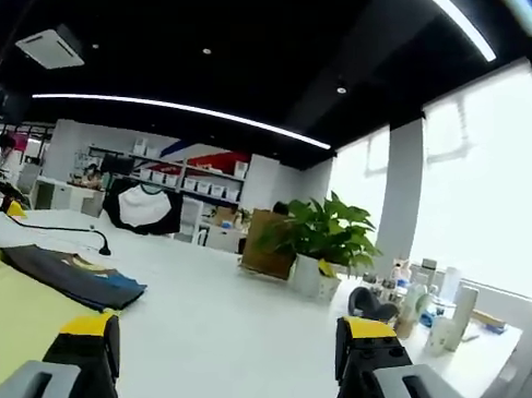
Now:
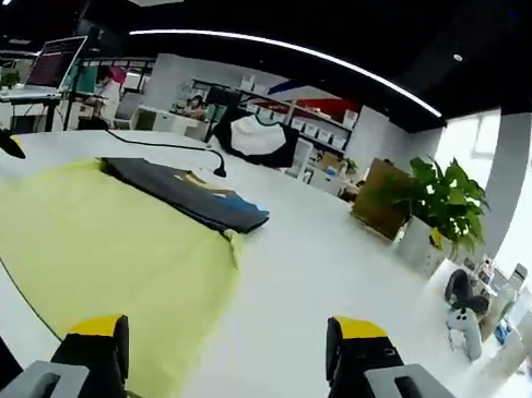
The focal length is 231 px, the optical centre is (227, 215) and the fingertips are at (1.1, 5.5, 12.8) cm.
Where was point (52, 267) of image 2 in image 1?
out of view
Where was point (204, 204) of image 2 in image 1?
[86, 286]
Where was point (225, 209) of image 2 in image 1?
[104, 289]
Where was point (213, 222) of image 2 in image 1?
[93, 303]
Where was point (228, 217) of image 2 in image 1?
[106, 296]
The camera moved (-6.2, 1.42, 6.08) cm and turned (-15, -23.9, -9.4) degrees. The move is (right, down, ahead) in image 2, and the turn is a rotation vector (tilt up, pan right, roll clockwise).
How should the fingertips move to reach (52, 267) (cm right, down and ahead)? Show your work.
Same point in image 1: out of view, so can't triangulate
Depth ≈ 15.6 cm
Right of the camera ≈ -15.4 cm
Down from the camera ≈ 4.6 cm
Offset = (right, down, depth) − fingertips = (-15.4, 4.6, 15.6) − (1.1, 5.5, 12.8) = (-16.5, -0.9, 2.8) cm
Would closing now pinch that exact spot? no
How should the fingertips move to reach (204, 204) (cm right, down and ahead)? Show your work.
Same point in image 1: (86, 286)
Lens distortion: too large to triangulate
Depth ≈ 38.3 cm
Right of the camera = (x − centre x) × depth / focal length = (204 − 227) × 38.3 / 231 = -3.8 cm
Down from the camera = (y − centre y) × depth / focal length = (204 − 215) × 38.3 / 231 = -1.8 cm
Offset = (right, down, depth) − fingertips = (-3.8, -1.8, 38.3) − (1.1, 5.5, 12.8) = (-4.9, -7.3, 25.5) cm
Would closing now pinch that exact spot? no
